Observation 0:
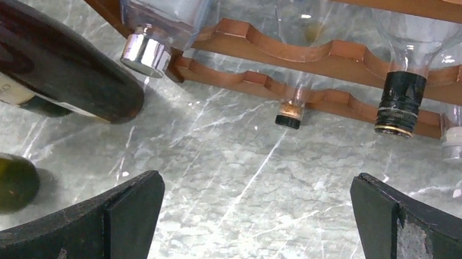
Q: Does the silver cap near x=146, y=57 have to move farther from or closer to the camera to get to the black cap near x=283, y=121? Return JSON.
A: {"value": "farther"}
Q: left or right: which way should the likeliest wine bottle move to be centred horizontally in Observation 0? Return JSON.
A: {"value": "right"}
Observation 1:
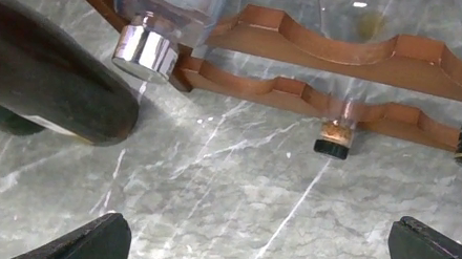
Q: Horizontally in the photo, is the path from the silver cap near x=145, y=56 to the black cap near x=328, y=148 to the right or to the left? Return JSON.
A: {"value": "right"}
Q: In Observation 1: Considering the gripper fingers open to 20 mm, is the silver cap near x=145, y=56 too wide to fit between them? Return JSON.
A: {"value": true}
